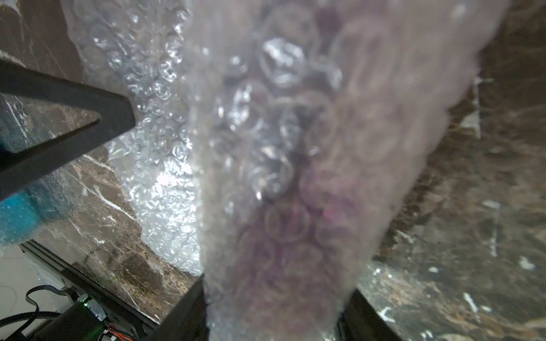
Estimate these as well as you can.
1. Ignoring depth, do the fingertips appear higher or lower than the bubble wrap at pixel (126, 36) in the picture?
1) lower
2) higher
1
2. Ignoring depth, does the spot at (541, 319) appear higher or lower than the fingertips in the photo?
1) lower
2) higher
1
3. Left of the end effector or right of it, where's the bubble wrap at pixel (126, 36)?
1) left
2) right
1
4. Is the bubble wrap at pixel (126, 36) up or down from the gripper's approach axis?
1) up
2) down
1
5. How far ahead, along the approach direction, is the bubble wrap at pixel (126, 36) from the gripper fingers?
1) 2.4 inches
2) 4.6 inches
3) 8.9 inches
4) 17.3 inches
1
